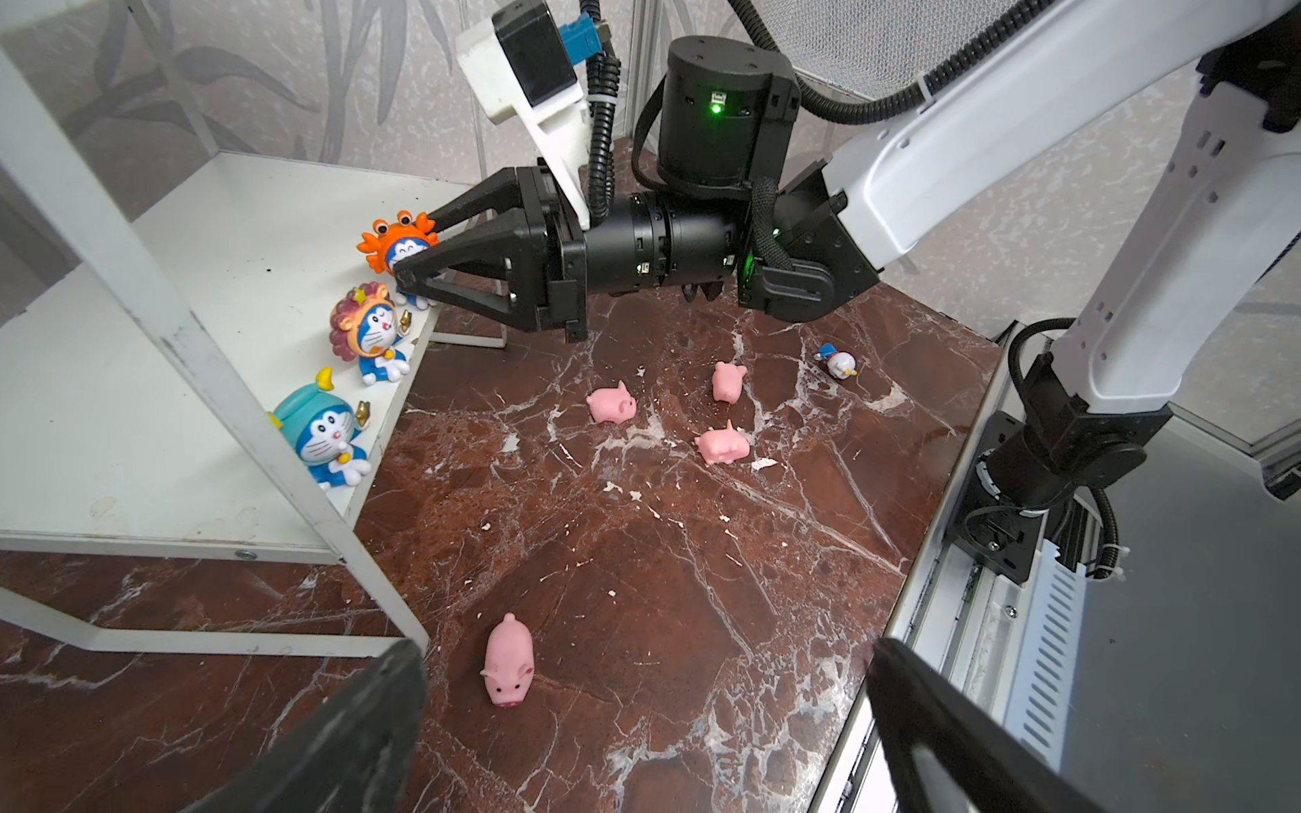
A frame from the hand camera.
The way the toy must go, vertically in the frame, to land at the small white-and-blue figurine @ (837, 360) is up.
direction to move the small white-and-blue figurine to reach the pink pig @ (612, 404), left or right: left
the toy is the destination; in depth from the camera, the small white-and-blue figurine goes closer
